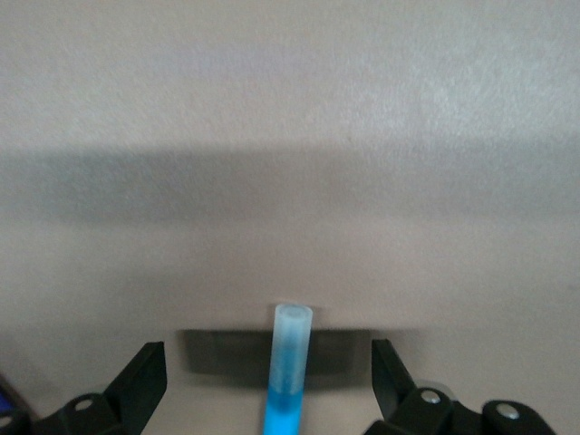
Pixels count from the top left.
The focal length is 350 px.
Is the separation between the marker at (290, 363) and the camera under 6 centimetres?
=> no
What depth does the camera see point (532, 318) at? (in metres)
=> Approximately 0.146 metres.
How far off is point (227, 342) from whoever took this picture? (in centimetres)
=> It's 15.5 centimetres away.
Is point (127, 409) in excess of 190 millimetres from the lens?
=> no
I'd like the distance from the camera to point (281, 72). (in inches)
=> Depth: 5.1 inches.
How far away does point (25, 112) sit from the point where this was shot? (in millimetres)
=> I'd estimate 138 millimetres.
